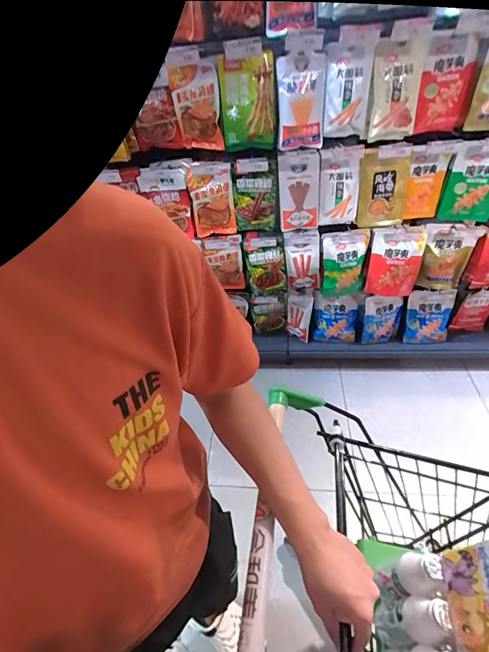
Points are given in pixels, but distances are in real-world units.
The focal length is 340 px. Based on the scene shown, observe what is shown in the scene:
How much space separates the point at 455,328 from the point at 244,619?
163.2 cm

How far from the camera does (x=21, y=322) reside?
0.608 ft

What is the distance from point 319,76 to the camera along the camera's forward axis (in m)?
1.08

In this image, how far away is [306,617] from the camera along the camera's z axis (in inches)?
40.81

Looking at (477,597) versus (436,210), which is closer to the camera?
(477,597)

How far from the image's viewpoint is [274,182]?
1268 millimetres

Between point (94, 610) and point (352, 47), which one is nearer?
point (94, 610)

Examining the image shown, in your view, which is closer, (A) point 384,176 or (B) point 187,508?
(B) point 187,508

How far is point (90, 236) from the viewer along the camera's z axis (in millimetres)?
206

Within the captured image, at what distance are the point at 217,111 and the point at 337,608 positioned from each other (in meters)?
1.28

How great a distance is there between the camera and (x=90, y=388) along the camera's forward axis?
225 millimetres

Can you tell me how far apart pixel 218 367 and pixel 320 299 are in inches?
50.94

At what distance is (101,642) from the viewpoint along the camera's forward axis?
355 mm

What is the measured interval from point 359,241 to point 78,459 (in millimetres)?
1326

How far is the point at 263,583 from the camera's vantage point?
1.232 feet

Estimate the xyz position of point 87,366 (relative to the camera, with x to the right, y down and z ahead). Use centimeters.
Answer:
(-10.0, 2.6, 22.0)

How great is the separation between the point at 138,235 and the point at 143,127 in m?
1.25

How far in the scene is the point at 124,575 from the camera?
307 millimetres

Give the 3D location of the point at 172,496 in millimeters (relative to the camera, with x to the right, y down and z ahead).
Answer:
(-78, 184, 371)

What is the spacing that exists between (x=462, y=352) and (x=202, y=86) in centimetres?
156.0

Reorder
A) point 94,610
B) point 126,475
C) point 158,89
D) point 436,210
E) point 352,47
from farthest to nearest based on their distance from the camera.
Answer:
point 436,210
point 158,89
point 352,47
point 94,610
point 126,475

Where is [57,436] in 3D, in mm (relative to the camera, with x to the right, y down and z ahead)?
(-118, 70, 216)

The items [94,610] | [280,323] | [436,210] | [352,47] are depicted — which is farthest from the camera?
[280,323]
